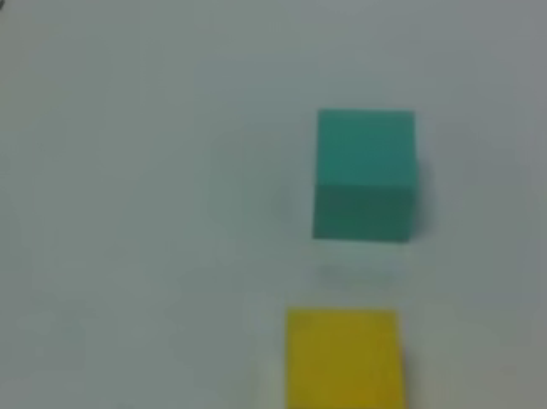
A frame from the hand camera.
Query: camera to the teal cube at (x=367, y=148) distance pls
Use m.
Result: About 0.415 m.
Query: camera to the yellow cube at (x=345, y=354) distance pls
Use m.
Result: About 0.365 m.
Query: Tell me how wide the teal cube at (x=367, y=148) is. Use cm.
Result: Maybe 4.0 cm.
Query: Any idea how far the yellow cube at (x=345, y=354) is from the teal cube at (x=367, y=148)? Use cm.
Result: Around 9.3 cm.
